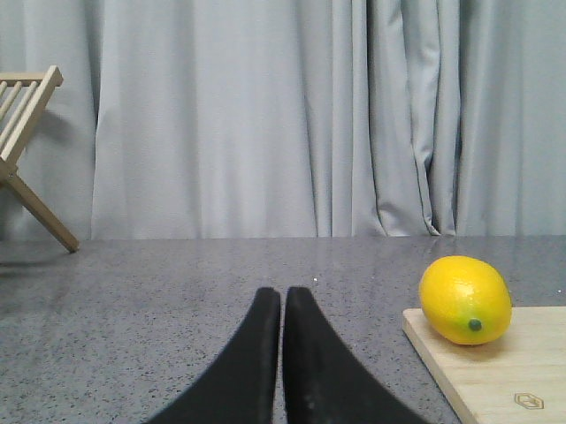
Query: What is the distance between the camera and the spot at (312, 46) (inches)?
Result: 28.0 in
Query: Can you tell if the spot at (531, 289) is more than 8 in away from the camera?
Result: yes
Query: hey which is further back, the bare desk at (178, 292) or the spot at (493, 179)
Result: the spot at (493, 179)
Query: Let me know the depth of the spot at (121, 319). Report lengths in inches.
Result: 17.2 in
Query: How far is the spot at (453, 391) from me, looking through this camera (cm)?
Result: 29.0 cm
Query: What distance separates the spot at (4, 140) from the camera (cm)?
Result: 56.0 cm
